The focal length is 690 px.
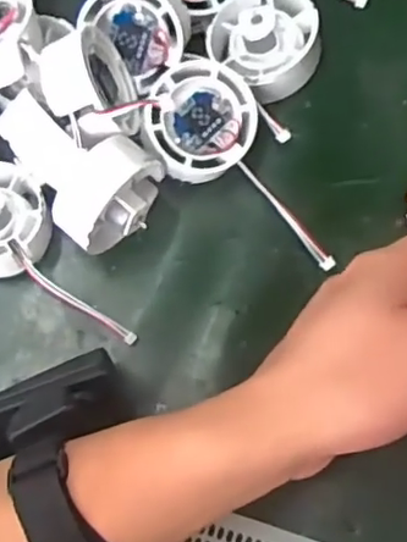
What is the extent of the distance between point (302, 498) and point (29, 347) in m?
0.155

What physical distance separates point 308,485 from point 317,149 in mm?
170

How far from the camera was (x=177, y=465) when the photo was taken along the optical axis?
0.253 metres

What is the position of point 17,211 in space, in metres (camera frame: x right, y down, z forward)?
(-0.097, -0.030, 0.351)

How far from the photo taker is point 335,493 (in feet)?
1.100

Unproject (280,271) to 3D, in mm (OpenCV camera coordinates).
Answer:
(36, 2, 347)

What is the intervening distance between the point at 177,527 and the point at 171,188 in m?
0.176

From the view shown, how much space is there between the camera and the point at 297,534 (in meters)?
0.317

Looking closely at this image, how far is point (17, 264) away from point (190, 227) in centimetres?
9.1

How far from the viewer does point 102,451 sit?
0.869 ft

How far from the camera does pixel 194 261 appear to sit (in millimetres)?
358

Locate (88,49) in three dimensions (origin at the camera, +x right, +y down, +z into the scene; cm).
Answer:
(-5.5, -10.3, 33.2)

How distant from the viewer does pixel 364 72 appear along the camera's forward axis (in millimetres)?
385

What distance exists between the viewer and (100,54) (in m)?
0.343

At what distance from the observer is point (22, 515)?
10.02 inches

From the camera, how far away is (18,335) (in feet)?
1.151

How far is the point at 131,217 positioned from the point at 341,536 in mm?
178
